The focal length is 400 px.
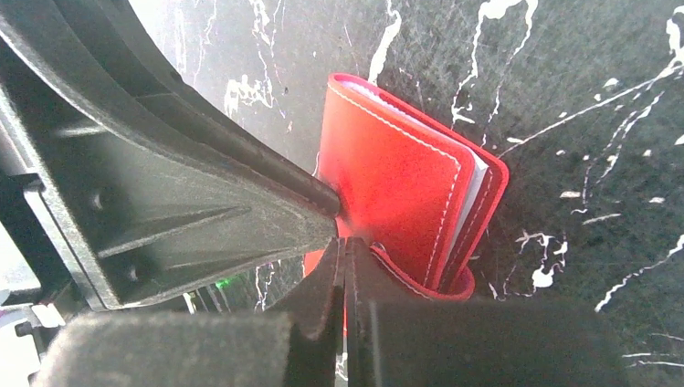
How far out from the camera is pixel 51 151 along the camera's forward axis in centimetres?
11.1

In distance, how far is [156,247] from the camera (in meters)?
0.142

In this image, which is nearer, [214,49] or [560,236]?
[560,236]

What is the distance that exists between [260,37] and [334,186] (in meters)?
0.101

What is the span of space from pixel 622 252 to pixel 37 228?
167mm

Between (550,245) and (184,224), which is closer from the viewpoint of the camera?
(550,245)

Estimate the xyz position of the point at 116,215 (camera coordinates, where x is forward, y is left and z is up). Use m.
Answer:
(0.132, 0.075, -0.007)

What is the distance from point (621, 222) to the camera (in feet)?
0.319

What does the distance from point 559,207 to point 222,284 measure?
1.085ft

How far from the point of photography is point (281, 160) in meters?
0.155

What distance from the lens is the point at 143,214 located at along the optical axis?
13.5 centimetres

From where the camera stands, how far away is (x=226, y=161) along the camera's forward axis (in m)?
0.132

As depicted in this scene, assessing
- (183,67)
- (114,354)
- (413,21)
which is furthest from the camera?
(183,67)

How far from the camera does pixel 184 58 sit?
0.299 meters

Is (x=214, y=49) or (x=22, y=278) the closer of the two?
(x=22, y=278)

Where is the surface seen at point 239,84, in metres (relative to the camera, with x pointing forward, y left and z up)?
(0.240, 0.062, 0.066)

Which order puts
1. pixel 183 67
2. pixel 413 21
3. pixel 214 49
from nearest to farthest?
1. pixel 413 21
2. pixel 214 49
3. pixel 183 67

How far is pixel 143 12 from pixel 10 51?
0.948 feet

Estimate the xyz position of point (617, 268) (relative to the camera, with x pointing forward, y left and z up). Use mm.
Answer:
(101, -72, -20)

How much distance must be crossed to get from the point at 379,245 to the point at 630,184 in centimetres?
7.7

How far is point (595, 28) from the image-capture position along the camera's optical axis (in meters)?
0.091

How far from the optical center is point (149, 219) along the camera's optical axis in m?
0.136

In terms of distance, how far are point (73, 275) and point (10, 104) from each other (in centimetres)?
5.6
